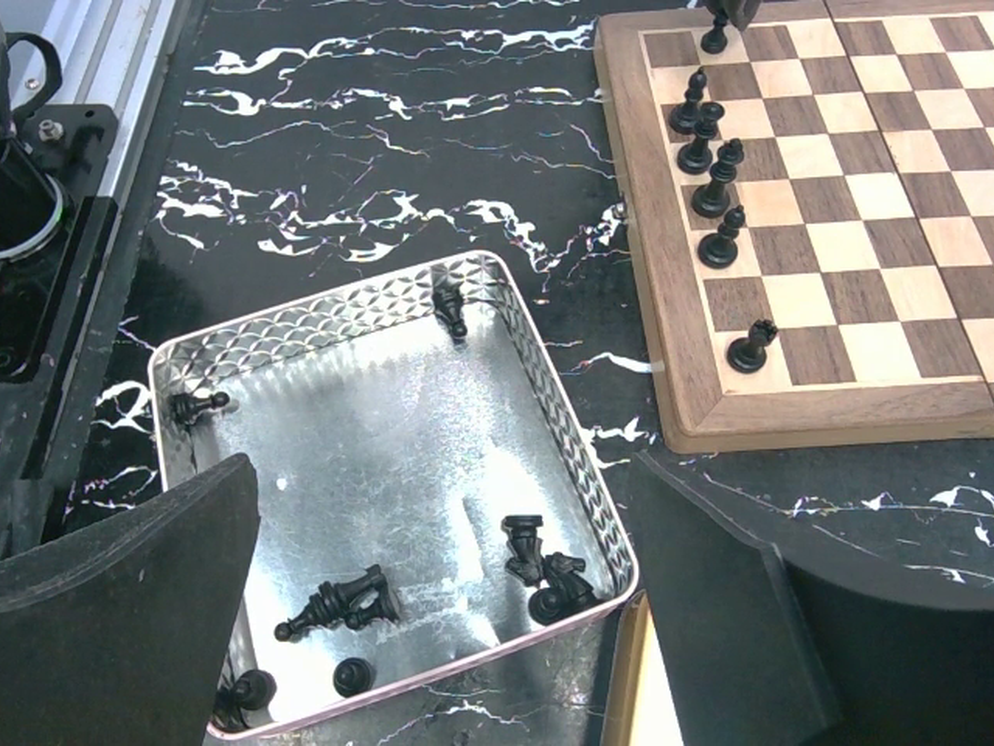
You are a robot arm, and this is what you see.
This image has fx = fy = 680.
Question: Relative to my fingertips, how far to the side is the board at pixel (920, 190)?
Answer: Right by 25.5 centimeters

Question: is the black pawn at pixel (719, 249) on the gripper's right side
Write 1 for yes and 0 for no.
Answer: 1

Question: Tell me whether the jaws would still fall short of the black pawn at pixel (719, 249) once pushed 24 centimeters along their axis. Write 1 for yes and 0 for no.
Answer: 0

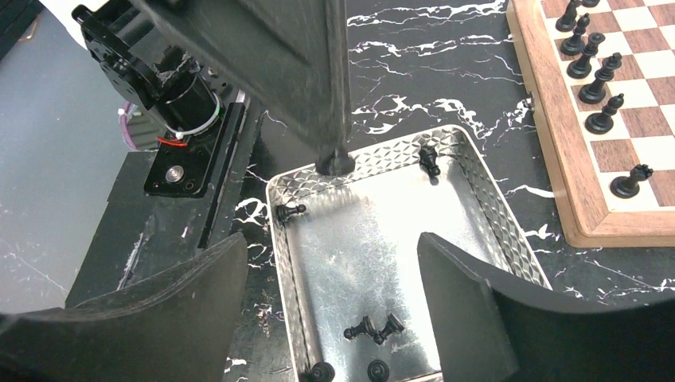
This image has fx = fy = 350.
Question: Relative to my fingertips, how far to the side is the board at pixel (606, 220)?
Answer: Right by 19.9 centimeters

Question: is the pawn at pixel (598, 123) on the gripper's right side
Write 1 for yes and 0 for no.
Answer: 1

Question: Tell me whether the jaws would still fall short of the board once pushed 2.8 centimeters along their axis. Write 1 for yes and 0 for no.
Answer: 1

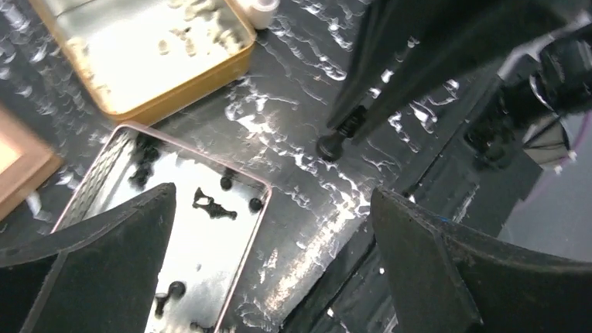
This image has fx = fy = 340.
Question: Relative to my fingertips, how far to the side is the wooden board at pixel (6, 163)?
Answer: Left by 26.6 centimeters

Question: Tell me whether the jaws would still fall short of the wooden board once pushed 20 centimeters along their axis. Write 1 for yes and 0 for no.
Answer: 0

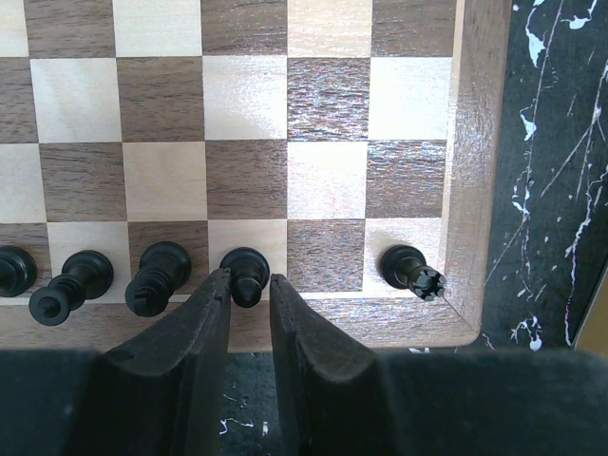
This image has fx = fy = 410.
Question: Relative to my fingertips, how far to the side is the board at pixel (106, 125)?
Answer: Left by 5.2 centimeters

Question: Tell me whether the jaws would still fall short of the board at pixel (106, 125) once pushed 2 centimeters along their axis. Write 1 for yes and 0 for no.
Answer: 1

